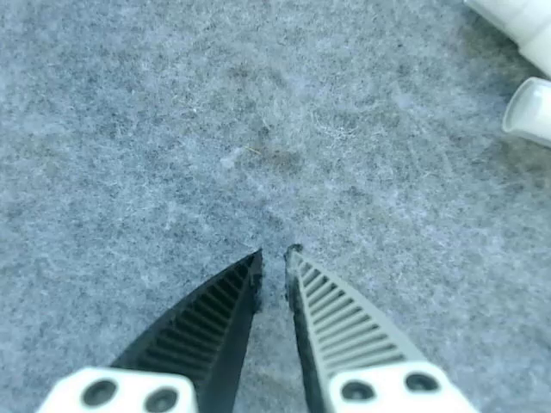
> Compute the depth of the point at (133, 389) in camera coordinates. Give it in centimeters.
7.2 cm
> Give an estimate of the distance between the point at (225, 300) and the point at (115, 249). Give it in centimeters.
5.5 cm
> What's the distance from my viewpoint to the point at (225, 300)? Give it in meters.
0.108 m
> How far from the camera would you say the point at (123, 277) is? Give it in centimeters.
13.9 cm
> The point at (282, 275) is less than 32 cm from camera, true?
yep
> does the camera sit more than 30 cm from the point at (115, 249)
nope
